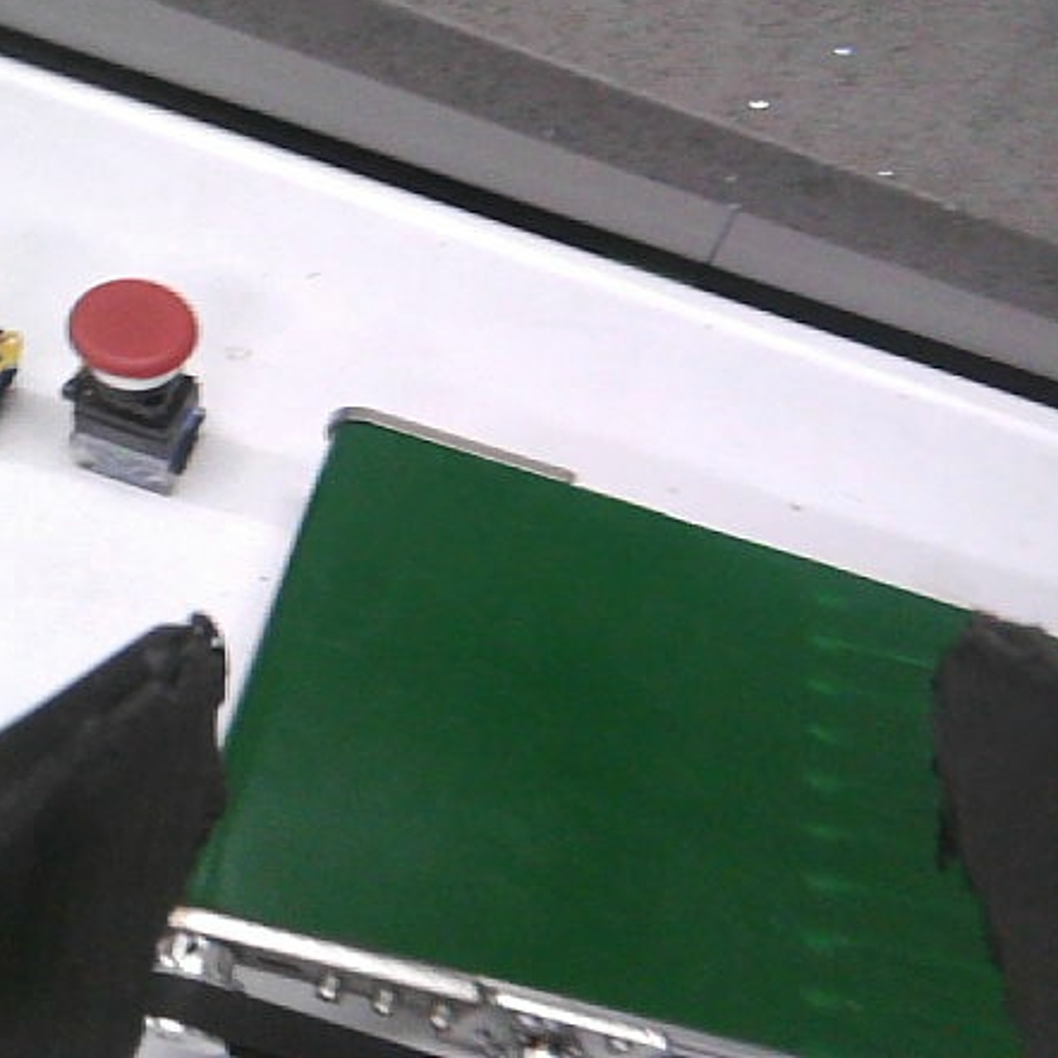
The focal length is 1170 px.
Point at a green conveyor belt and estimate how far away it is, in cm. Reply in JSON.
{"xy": [580, 745], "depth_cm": 33.7}
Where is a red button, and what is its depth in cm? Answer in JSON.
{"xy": [135, 329], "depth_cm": 36.3}
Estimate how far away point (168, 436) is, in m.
0.39
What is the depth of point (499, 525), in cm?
36.9
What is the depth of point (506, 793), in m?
0.32
